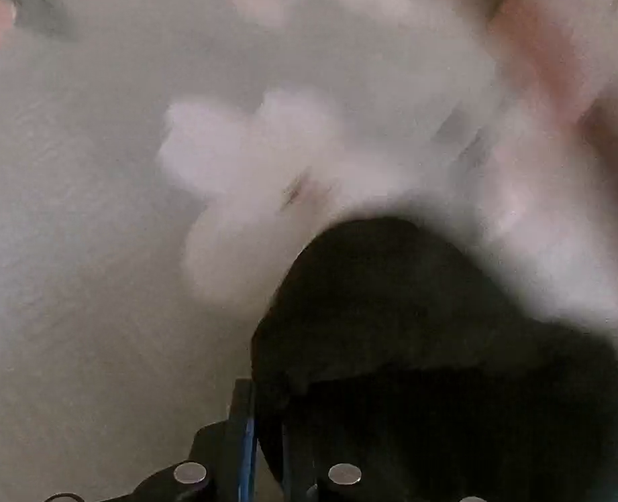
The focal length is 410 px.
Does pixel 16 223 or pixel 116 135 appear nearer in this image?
pixel 16 223

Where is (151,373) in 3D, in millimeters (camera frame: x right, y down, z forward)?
(-66, 51, 159)

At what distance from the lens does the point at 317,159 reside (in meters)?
0.277

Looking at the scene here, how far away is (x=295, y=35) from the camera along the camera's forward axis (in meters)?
0.365

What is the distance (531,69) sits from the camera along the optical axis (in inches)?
30.75

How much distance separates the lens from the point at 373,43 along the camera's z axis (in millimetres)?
439

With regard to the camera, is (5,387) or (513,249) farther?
(513,249)

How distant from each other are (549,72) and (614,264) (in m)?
0.471

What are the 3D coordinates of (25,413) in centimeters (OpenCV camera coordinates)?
(-11.1, 6.3, 12.5)

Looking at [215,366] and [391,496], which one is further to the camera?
[215,366]

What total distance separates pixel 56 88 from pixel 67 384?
18.3 centimetres

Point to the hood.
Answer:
(415,321)

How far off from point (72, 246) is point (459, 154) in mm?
350

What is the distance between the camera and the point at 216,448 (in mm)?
86

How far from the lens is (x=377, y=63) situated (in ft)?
1.350

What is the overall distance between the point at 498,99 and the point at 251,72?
1.446 ft

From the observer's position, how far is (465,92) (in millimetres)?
498

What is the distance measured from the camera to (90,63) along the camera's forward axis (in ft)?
0.767
